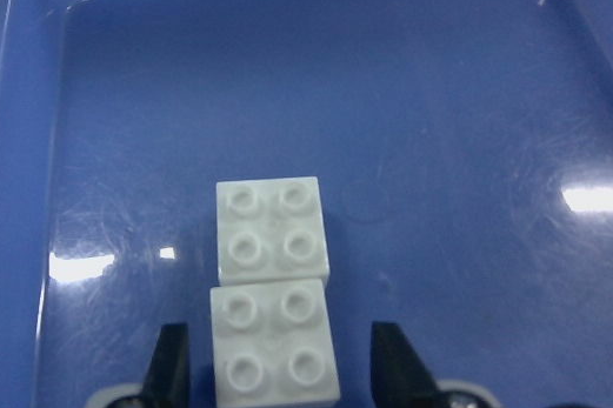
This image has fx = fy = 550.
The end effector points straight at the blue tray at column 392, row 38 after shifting 5.2 cm right and 9.9 cm up.
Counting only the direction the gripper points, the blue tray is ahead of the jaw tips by 7.9 cm.
